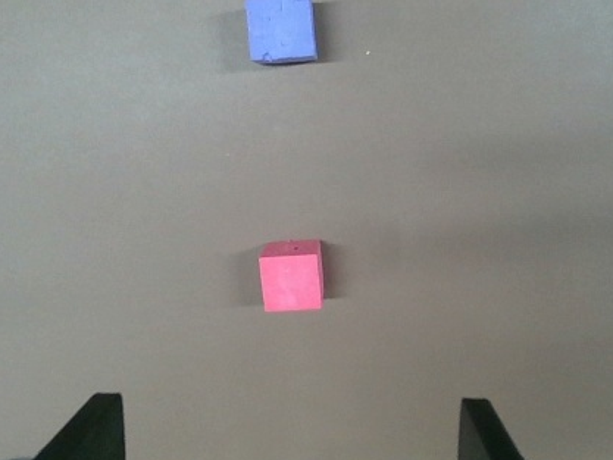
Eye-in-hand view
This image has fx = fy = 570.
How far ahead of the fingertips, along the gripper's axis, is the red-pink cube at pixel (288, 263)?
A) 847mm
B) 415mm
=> B
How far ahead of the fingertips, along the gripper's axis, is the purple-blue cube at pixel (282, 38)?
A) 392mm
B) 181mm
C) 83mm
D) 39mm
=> A
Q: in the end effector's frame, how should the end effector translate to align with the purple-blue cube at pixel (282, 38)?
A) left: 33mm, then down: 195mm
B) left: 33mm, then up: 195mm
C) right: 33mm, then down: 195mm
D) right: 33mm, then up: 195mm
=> B
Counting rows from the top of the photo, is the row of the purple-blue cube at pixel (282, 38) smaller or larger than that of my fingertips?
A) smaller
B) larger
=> A
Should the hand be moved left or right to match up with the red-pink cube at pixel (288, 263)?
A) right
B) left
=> B
